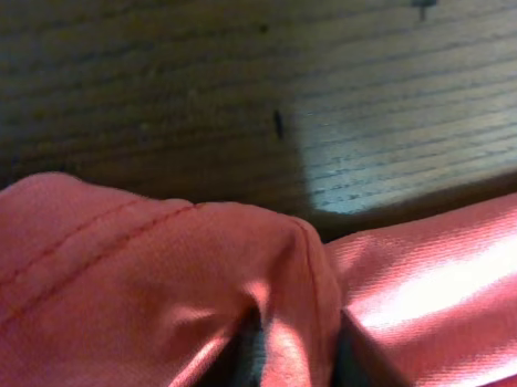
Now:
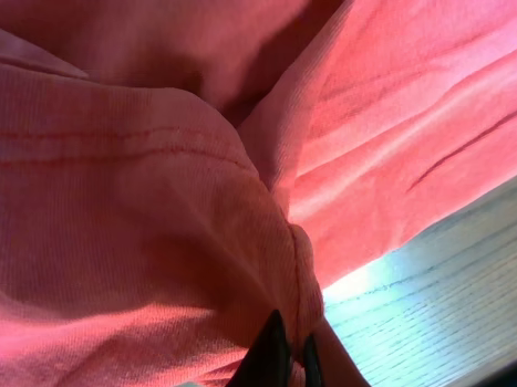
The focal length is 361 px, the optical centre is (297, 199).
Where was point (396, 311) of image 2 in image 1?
out of view
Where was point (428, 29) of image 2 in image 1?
out of view
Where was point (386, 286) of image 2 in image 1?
out of view
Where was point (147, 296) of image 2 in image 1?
out of view
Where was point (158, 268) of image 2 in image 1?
out of view
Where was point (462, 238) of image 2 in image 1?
out of view
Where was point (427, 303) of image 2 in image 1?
out of view
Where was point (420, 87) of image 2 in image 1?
out of view
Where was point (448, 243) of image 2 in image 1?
out of view
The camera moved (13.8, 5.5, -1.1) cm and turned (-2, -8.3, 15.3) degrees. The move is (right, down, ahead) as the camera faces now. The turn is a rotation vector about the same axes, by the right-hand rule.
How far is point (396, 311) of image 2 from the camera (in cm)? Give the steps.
In image 1: out of view, so can't triangulate
Estimated depth ≈ 20.2 cm
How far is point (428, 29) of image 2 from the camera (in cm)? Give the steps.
In image 1: out of view, so can't triangulate
Estimated depth ≈ 13.1 cm
